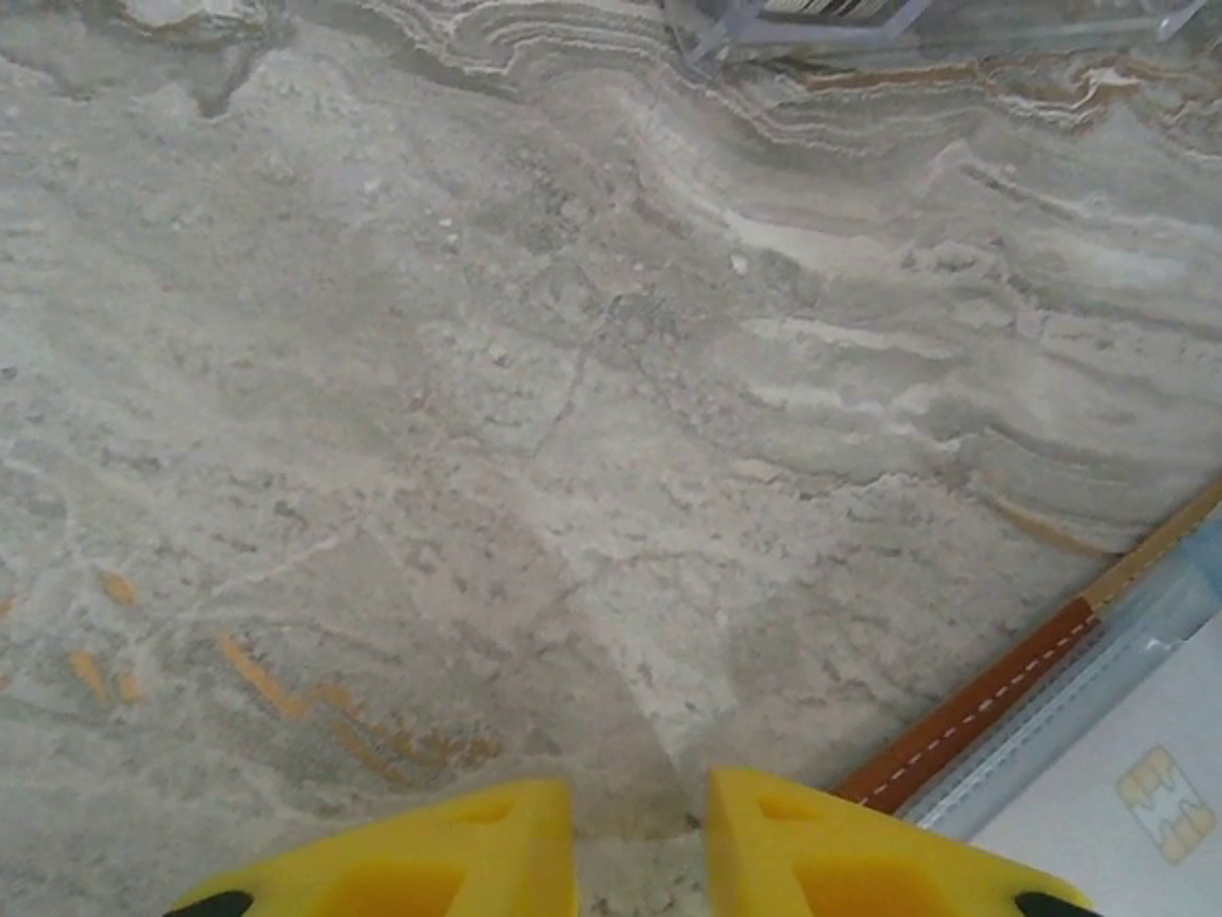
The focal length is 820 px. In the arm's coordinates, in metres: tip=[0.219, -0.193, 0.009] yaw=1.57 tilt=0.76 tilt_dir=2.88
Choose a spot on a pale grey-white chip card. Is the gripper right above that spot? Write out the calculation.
Pale grey-white chip card: at (1166, 786)
Where the gripper would land: (627, 811)
Offset right in the picture ≈ 0.061 m
Offset up in the picture ≈ 0.002 m
Picture right, in the arm's axes = (cos(yaw), sin(yaw)) = (cos(1.57), sin(1.57)) = (0.001, 1.000)
Picture up, in the arm's axes = (-sin(yaw), cos(yaw)) = (-1.000, 0.001)
Move = offset right * picture right + offset up * picture up = 0.061 * (0.001, 1.000) + 0.002 * (-1.000, 0.001) = (-0.002, 0.061) m
Target = tip + move = (0.219, -0.193) + (-0.002, 0.061) = (0.217, -0.132) m
Length of the move = sqrt((-0.002)^2 + 0.061^2) = 0.061 m
Lined up (within 0.02 m)? 0.061 >= 0.02, so no
